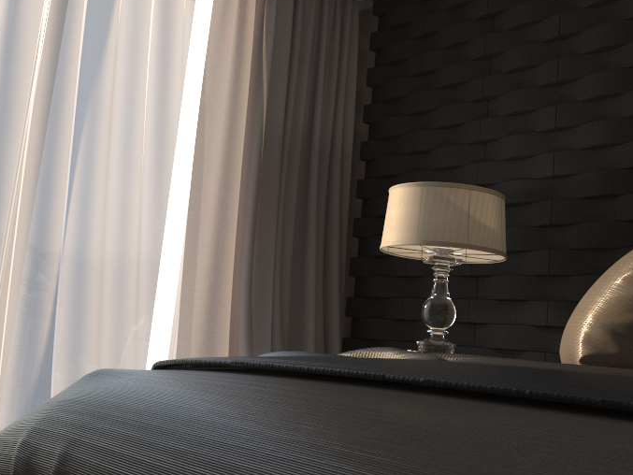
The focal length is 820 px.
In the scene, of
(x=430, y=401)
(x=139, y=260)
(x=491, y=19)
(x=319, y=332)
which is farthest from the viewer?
(x=319, y=332)

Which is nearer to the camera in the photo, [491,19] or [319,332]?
[491,19]

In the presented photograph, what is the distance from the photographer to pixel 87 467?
3.79ft

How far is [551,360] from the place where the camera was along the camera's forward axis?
3132 mm

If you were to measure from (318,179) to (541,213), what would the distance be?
1189 millimetres

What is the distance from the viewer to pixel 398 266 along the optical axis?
3865 mm

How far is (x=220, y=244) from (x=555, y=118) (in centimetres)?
152

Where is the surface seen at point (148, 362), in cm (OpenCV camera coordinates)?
(-69, 51, 345)

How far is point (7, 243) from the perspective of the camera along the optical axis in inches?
115

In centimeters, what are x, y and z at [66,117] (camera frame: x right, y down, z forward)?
(-93, -45, 310)

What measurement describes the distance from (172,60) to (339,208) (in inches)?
45.8

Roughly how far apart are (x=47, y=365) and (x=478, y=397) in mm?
2355

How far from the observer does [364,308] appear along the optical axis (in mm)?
4034

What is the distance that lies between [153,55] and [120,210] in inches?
27.3

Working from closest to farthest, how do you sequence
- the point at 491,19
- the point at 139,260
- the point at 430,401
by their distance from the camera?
the point at 430,401, the point at 139,260, the point at 491,19

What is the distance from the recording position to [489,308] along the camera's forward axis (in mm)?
3423

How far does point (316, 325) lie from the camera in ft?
13.1

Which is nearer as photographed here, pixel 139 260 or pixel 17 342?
pixel 17 342

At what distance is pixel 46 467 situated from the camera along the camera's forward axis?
1.24m

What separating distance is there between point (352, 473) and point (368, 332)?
124 inches

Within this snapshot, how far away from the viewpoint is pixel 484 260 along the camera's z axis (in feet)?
10.3

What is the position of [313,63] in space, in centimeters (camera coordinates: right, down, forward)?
(-1, -90, 419)
